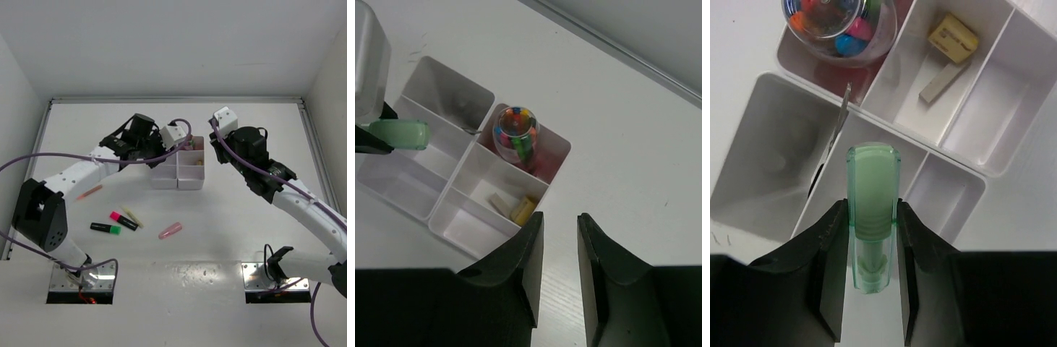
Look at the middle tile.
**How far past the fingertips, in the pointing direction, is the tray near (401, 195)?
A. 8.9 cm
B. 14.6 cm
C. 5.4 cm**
B

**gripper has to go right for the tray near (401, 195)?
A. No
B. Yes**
A

